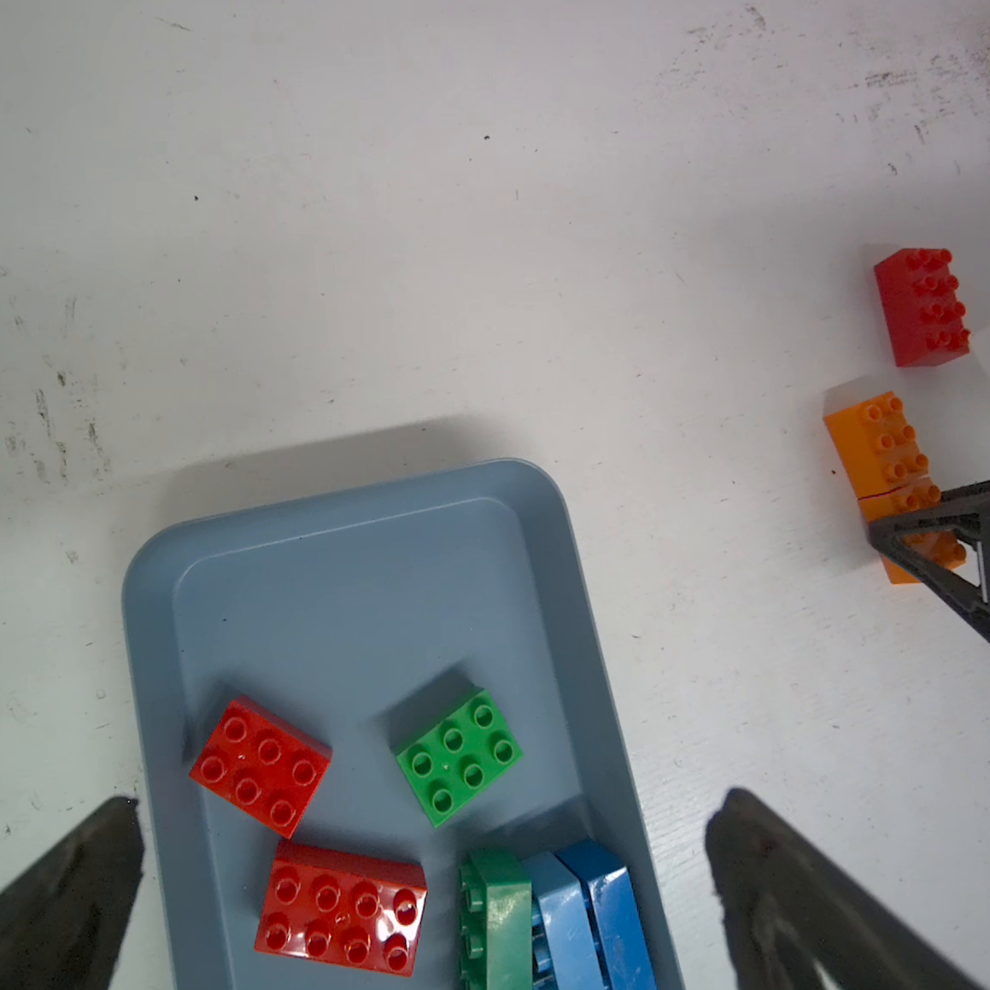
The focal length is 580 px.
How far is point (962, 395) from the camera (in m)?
0.358
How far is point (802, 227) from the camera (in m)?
0.360
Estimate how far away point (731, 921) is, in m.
0.090
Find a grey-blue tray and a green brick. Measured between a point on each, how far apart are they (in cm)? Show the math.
Grey-blue tray: at (352, 604), depth ≈ 27.1 cm
Green brick: at (466, 750), depth ≈ 24.8 cm
Gap across the image ≈ 7.6 cm
Depth gap = 27.1 - 24.8 = 2.3 cm
Straight-line distance = sqrt(gap across the image^2 + depth gap^2) = sqrt(7.6^2 + 2.3^2) = 7.9 cm
